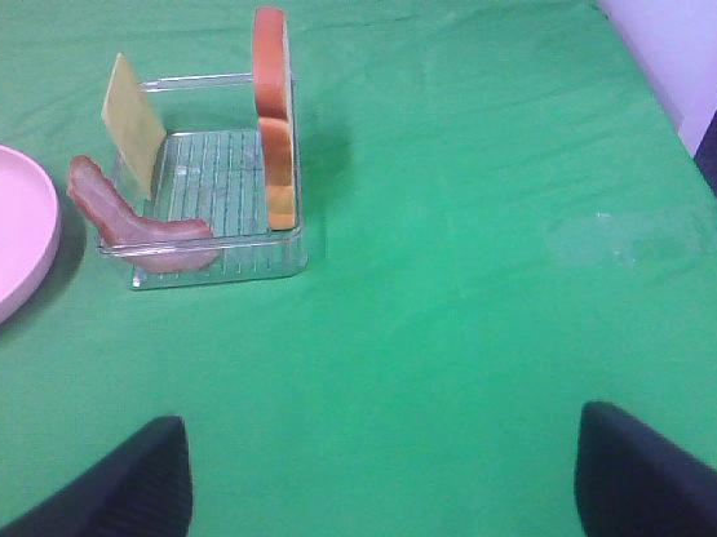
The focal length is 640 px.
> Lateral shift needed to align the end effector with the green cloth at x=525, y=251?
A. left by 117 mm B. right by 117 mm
B
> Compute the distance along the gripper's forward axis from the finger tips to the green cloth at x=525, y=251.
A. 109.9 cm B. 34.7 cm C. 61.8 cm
B
